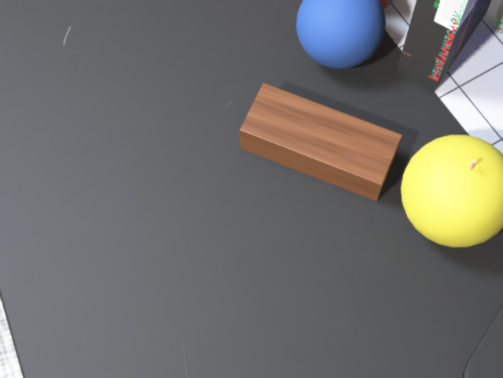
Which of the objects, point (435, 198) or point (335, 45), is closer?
point (435, 198)

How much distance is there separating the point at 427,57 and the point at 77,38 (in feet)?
0.896

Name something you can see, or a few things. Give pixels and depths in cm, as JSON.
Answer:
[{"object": "block", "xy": [319, 141], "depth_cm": 60.0}]

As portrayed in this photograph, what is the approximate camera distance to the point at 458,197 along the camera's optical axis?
0.542 meters

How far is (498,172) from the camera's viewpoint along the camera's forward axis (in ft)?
1.798

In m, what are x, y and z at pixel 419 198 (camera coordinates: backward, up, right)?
(-0.555, -0.006, 0.110)

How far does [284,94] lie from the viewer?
2.019ft

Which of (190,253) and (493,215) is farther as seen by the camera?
(190,253)

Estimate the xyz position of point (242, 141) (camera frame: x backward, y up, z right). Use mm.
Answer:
(-618, 35, -7)

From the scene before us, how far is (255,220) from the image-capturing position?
60.7 centimetres

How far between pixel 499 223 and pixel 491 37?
0.609 ft

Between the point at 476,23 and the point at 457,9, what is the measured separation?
0.352 ft

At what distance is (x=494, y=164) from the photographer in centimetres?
54.9

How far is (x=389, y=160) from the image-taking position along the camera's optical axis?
59.3cm

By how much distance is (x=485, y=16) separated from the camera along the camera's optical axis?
0.678 m

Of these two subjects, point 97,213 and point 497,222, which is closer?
point 497,222

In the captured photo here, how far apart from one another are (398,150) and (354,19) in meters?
0.102

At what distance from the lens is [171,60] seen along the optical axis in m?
0.662
